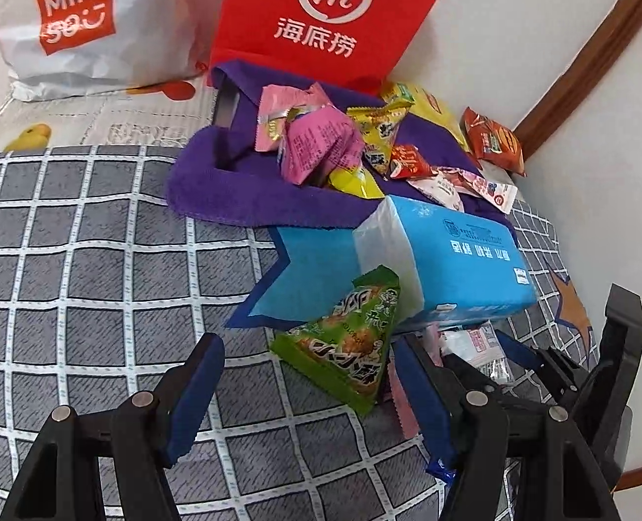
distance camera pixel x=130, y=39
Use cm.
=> 19.4
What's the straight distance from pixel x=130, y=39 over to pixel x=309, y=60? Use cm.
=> 20.7
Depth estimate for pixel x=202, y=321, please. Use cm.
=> 16.4
